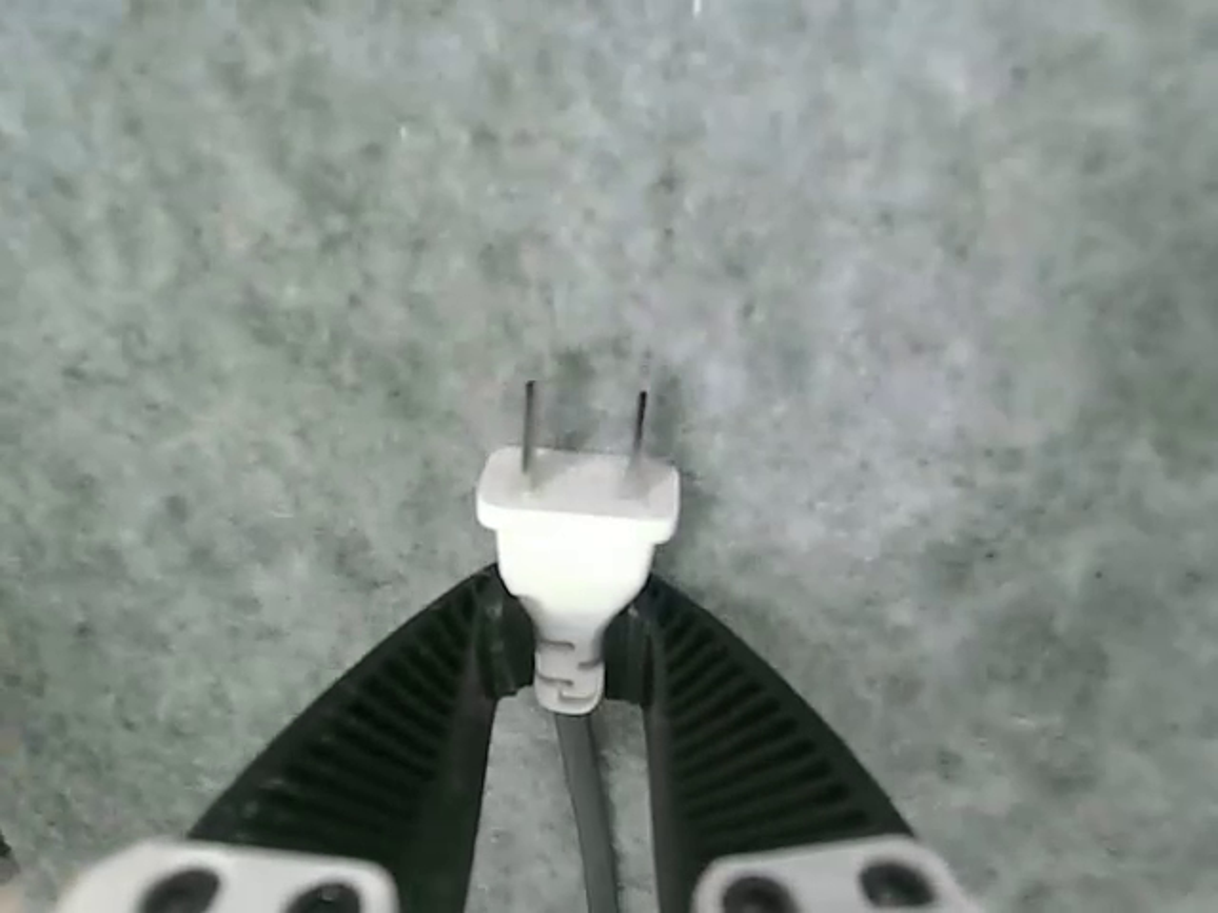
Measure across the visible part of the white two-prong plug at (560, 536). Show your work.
Actual size ≈ 2.4 cm
Endpoints: (478, 500), (647, 574)
Apparent size = √((647 - 478)² + (574 - 500)²) = 184 px
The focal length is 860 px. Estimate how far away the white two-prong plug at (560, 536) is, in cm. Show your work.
Depth = focal length × actual size / apparent size = 860 × 2.4 / 184 = 11.2 cm
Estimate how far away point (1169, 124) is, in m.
0.10
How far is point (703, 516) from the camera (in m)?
0.13
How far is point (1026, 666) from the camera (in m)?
0.14
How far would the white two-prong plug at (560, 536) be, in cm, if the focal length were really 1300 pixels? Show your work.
Depth = focal length × actual size / apparent size = 1300 × 2.4 / 184 = 17.0 cm
